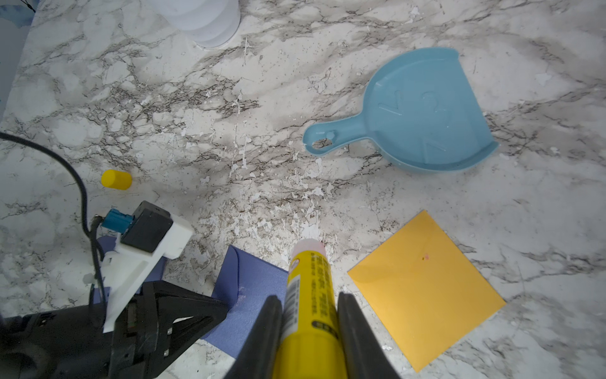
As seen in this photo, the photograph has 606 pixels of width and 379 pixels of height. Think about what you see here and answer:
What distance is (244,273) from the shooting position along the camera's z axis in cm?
26.6

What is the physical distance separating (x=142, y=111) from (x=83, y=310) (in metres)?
0.290

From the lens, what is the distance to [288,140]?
28.7cm

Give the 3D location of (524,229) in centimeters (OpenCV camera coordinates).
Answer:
(22.5, 4.0, 21.6)

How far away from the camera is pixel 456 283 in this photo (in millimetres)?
219

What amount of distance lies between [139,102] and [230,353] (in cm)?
38.2

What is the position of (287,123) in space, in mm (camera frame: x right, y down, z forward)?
(-23, -83, 292)

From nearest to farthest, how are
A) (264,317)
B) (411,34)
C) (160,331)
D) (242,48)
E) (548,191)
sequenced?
(264,317) → (160,331) → (548,191) → (411,34) → (242,48)

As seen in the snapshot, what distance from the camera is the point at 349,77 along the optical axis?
28.5 centimetres

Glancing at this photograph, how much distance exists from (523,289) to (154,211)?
1.158 feet

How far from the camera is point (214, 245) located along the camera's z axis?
11.08 inches

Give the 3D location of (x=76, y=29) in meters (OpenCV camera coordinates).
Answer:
(-0.453, -0.293, 0.420)

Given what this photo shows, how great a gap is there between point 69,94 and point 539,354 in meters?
0.747

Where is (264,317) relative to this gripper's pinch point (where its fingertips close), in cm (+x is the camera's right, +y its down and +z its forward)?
(-1.4, -1.1, -2.6)

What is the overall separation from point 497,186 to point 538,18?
0.200 metres

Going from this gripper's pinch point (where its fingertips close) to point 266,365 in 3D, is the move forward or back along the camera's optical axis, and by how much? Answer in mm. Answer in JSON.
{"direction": "back", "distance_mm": 41}

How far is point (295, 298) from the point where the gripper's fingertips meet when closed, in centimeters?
2.0

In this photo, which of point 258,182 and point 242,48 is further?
point 242,48

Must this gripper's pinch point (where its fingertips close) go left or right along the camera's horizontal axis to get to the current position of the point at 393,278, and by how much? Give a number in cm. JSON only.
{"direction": "right", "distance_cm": 9.7}

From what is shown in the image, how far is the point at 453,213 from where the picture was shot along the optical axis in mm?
232

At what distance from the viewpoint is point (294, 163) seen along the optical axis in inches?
11.01

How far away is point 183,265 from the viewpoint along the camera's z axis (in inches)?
11.25

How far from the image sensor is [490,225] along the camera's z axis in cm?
22.3

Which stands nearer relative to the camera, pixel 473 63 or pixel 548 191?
pixel 548 191

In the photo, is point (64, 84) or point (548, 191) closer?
point (548, 191)

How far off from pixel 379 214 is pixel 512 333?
158mm

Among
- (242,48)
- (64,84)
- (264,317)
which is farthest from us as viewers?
(64,84)
